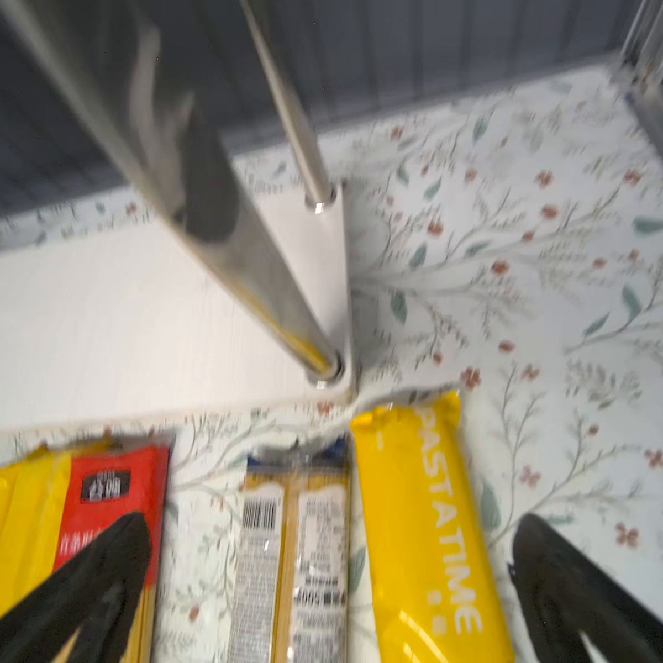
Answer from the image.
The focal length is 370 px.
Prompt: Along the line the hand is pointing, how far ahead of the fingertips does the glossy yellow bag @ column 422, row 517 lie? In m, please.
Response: The glossy yellow bag @ column 422, row 517: 0.116 m.

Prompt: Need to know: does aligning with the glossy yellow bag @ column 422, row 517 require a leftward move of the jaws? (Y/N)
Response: N

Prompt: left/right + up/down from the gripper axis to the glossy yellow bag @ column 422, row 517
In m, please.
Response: You'd move 0.061 m to the right and 0.142 m down.

